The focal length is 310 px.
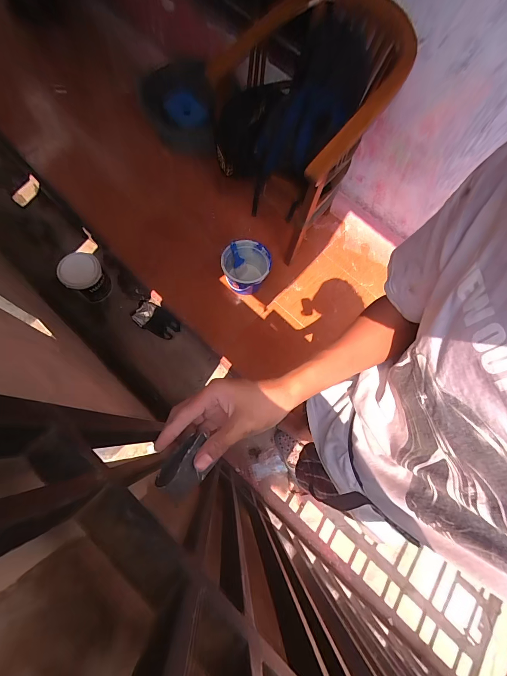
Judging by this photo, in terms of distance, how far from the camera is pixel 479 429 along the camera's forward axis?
0.245m

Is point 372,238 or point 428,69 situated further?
point 372,238

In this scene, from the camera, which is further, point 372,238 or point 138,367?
point 372,238

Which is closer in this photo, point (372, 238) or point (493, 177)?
point (493, 177)

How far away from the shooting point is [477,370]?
24.1 centimetres

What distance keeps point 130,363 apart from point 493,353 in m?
1.495

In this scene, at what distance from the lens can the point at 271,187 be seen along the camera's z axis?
53.94 inches

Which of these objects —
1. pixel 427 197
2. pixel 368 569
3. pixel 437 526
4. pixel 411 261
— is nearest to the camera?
pixel 437 526

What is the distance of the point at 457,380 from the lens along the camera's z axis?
262mm

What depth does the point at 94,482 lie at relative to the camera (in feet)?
0.847

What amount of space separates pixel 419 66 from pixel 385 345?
51.97 inches

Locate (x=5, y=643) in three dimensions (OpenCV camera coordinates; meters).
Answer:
(-0.137, 0.169, 0.174)

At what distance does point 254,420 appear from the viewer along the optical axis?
32.9 centimetres

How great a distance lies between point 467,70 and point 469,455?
57.05 inches

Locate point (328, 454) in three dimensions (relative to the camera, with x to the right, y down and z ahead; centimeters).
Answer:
(13.3, 20.6, 55.8)

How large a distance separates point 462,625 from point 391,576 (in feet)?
1.133

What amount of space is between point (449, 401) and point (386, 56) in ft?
4.460

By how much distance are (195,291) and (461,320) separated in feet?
4.979

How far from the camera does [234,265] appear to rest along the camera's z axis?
160.7 cm

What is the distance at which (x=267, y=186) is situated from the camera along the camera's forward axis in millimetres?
1364

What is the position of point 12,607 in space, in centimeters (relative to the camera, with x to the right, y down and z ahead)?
(-14.8, 16.5, 19.2)

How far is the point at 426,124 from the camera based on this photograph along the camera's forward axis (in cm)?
133.3

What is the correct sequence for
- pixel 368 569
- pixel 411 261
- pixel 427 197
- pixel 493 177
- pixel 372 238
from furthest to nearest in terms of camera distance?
pixel 372 238 > pixel 427 197 > pixel 368 569 > pixel 411 261 > pixel 493 177
